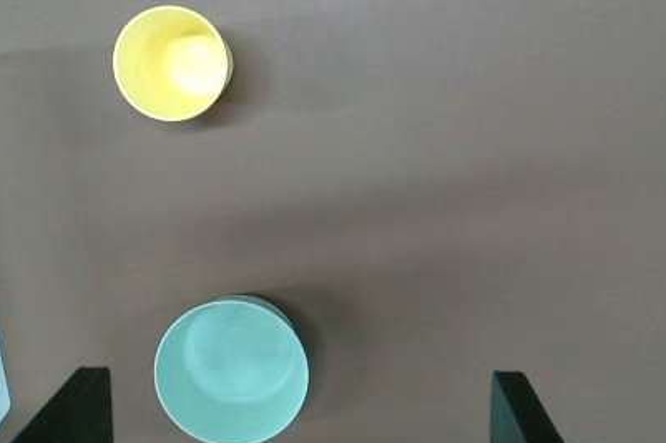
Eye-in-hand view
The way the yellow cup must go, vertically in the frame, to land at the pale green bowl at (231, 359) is down.
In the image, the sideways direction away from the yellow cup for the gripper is right.
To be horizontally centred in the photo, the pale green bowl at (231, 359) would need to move right.
